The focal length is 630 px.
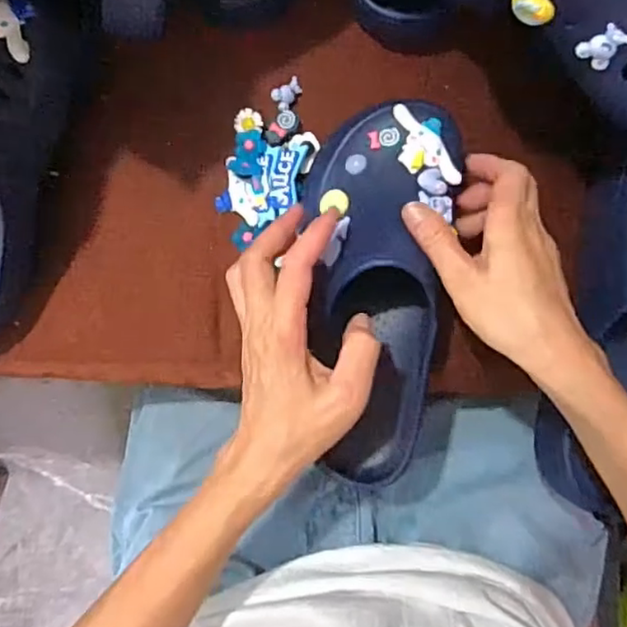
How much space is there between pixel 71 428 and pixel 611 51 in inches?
41.60

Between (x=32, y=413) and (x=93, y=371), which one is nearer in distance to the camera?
(x=93, y=371)

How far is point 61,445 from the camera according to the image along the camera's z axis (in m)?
1.142

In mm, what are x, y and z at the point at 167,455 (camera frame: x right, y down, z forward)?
(-129, 119, 585)

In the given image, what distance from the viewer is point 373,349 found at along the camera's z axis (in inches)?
14.19

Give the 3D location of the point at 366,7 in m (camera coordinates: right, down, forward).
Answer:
(0.040, -0.233, 0.445)

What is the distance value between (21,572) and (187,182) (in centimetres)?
94.3

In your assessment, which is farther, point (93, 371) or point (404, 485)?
point (404, 485)

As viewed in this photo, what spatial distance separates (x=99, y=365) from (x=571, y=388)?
1.064ft

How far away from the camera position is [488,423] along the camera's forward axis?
581 millimetres

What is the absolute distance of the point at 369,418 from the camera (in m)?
0.450

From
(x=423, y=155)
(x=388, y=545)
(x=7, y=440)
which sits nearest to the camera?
(x=423, y=155)

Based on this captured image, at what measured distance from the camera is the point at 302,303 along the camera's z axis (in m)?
0.359

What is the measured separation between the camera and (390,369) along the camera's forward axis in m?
0.450

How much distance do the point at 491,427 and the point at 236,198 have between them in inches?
12.05

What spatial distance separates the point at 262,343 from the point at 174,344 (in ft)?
0.459

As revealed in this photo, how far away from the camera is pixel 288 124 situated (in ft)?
1.507

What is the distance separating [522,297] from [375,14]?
0.248 meters

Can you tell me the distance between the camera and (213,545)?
37.3cm

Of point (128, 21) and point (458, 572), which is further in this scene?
point (458, 572)

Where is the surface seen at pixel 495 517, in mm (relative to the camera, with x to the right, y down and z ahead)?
(150, 162, 556)

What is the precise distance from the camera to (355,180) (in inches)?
16.46

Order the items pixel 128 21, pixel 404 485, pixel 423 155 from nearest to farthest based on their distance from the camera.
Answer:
pixel 128 21
pixel 423 155
pixel 404 485
